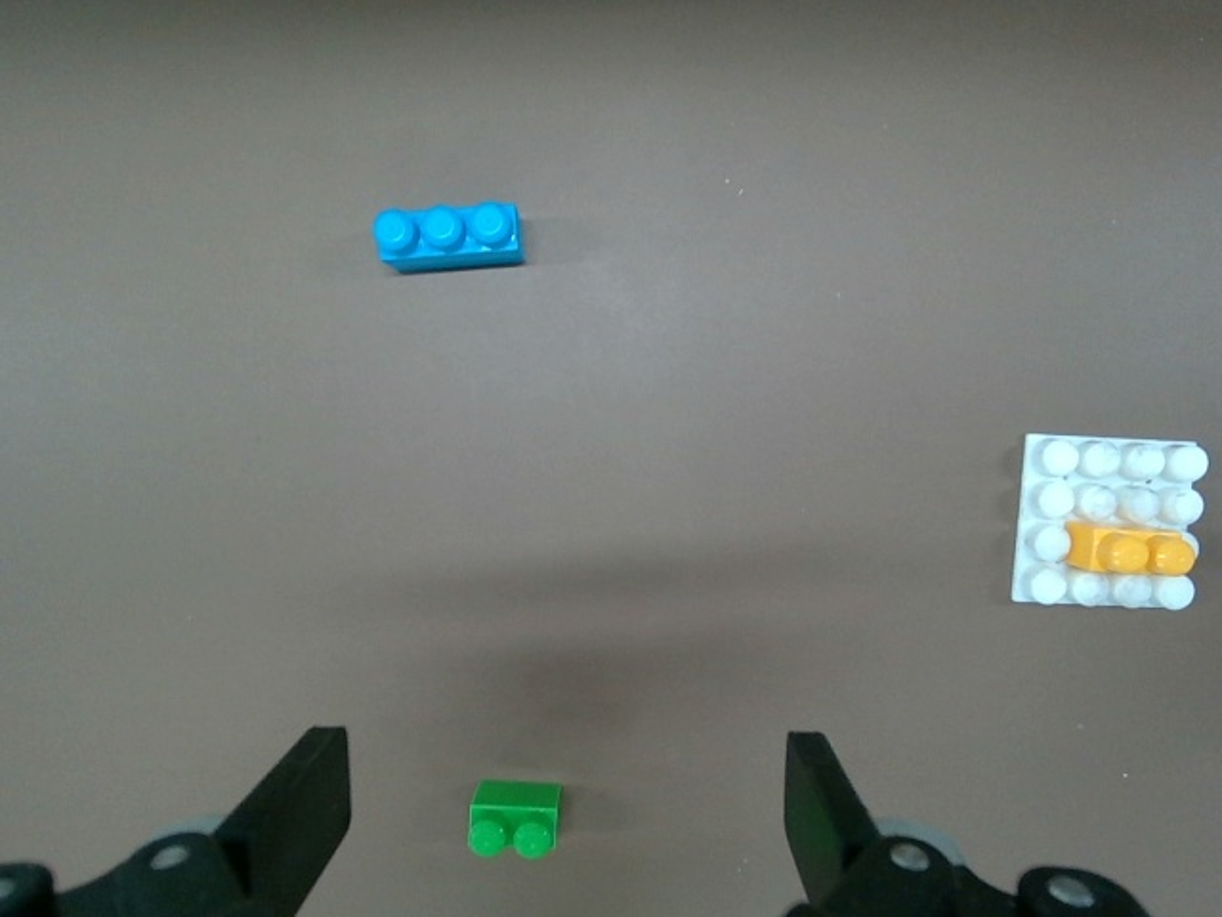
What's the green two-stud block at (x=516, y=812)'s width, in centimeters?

6.3 centimeters.

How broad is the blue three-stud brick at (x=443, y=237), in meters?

0.043 meters.

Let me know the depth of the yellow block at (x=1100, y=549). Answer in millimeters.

518 millimeters.

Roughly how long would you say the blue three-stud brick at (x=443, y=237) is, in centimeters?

9.3 centimeters.

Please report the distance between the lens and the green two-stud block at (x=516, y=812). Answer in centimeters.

52.3 centimeters.

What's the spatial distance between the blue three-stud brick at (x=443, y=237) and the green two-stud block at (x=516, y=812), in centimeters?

40.0 centimeters.

